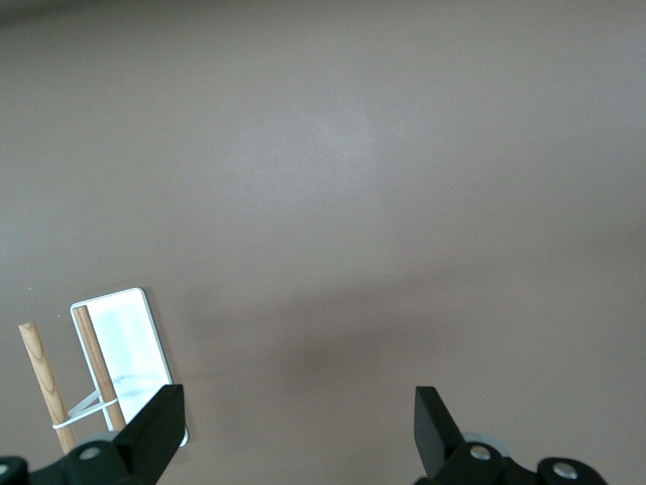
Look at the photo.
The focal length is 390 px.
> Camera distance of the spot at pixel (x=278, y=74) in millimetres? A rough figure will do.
I'd estimate 521 millimetres.
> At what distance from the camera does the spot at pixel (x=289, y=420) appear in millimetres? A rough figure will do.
563 millimetres, roughly.
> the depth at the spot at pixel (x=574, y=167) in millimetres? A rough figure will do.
I'd estimate 526 millimetres.
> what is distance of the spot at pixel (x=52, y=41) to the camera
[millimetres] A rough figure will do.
Close to 521 millimetres.
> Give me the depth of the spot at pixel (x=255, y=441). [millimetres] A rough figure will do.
Around 567 millimetres.
